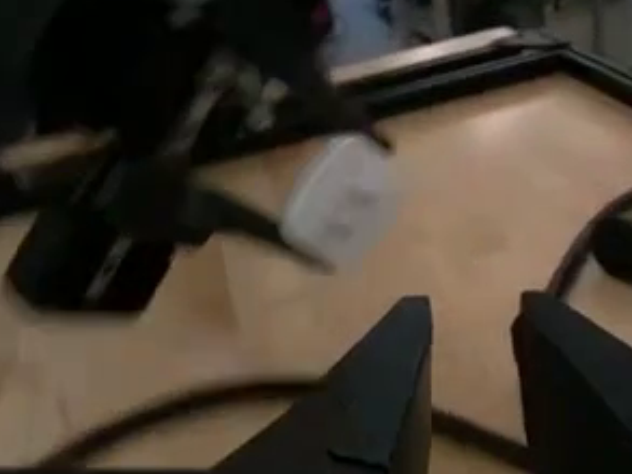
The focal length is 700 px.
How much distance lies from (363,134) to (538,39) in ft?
1.71

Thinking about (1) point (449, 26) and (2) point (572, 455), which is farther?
(1) point (449, 26)

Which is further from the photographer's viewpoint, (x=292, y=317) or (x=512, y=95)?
(x=512, y=95)

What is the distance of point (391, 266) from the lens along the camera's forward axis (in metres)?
0.43

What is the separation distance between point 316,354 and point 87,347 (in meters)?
0.14

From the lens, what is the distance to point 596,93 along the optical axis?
0.58 meters

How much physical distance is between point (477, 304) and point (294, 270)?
0.406 feet

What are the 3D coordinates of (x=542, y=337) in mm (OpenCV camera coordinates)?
(28, 13, 85)

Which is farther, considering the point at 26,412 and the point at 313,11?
the point at 26,412

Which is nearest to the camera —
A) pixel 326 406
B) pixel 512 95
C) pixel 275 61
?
pixel 326 406

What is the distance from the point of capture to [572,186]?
460 mm

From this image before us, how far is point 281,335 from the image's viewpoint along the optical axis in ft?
1.29

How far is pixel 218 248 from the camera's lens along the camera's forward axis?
490mm

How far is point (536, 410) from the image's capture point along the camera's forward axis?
8.9cm

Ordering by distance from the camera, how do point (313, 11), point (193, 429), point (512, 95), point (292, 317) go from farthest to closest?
point (512, 95)
point (292, 317)
point (193, 429)
point (313, 11)

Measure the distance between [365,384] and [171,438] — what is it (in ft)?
0.96

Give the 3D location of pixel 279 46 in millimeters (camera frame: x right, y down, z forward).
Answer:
(-12, -64, 235)

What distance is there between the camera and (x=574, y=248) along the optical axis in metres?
0.39

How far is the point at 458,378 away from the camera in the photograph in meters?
0.33

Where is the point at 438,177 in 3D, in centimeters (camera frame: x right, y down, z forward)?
(9.2, -4.4, 51.0)

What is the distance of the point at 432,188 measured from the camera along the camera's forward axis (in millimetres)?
499

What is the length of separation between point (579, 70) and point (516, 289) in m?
0.33

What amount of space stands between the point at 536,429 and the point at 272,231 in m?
0.16
